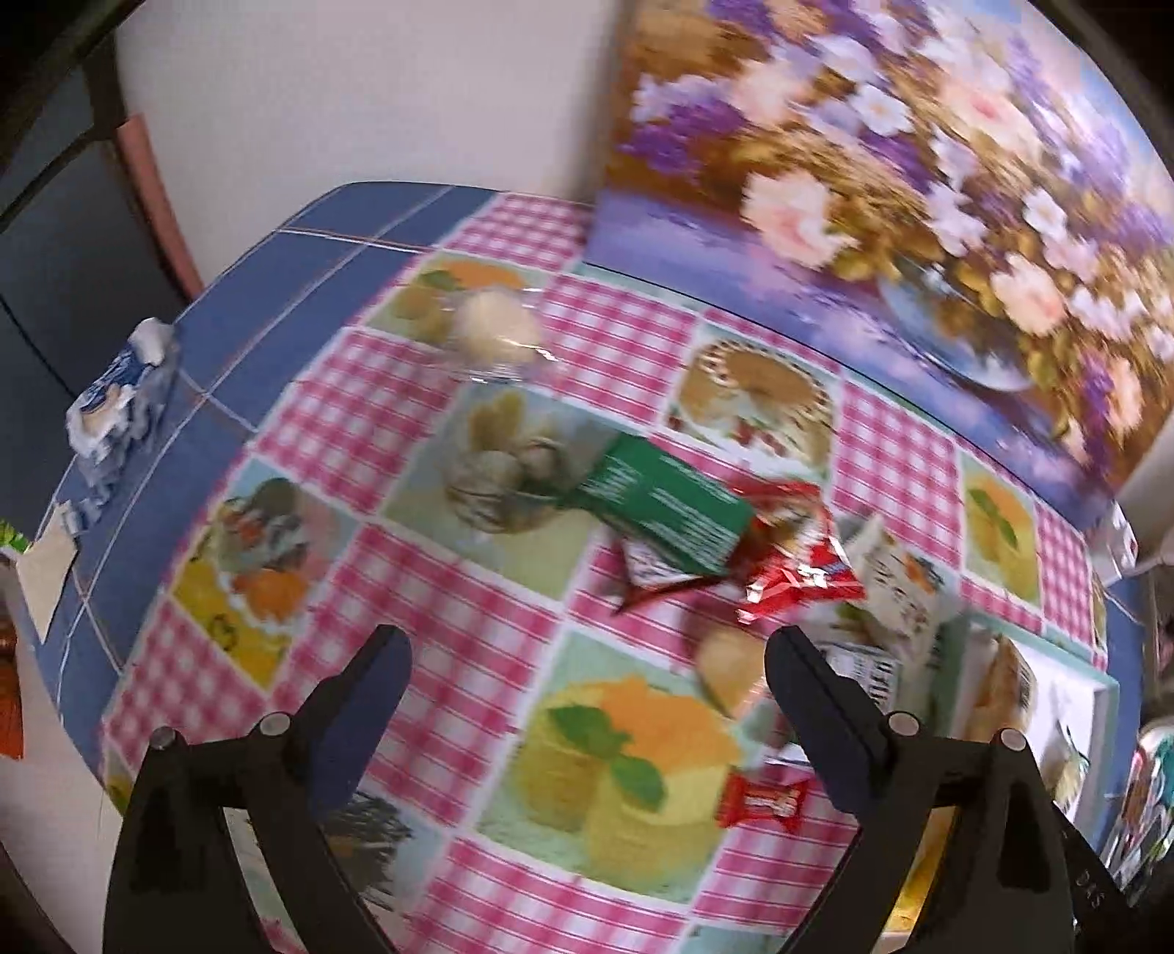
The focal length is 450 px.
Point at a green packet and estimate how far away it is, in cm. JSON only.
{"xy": [637, 488], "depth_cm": 19.9}
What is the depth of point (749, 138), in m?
0.227
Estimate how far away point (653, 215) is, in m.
0.302
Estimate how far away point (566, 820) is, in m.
0.175
